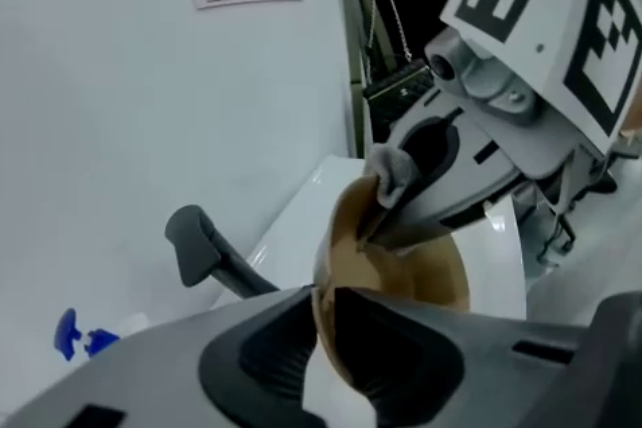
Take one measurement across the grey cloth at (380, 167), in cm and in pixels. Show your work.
Physical span ≈ 2.8 cm
Opposite edges: (367, 156), (405, 189)
Span in the image = √((405 − 367)² + (189 − 156)²) = 50 px
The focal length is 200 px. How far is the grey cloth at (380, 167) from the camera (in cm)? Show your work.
Distance = focal length × physical span ÷ span in the image = 200 × 2.8 ÷ 50 = 11.2 cm
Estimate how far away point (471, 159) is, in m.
0.083
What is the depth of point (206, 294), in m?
0.282
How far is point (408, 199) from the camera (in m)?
0.111
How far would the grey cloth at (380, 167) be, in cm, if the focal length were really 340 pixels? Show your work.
Distance = focal length × physical span ÷ span in the image = 340 × 2.8 ÷ 50 = 19.0 cm
